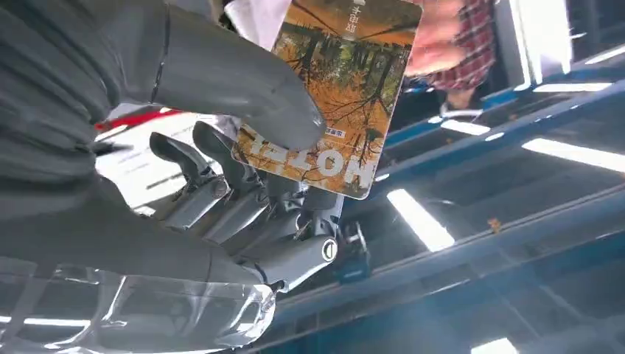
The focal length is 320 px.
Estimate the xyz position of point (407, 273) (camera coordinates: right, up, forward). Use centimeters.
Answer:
(67.8, -67.7, 228.1)

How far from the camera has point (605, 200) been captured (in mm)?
2101

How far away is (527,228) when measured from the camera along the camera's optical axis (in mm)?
2185

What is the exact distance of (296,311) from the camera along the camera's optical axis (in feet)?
7.649

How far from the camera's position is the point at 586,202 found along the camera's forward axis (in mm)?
2125

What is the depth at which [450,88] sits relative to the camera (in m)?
2.174

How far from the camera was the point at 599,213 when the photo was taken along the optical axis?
6.982 ft

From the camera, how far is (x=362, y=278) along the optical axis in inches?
90.09

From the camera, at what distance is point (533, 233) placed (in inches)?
86.28

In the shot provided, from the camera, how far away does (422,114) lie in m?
5.668

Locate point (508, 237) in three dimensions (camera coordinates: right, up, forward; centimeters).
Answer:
(136.1, -40.2, 221.0)
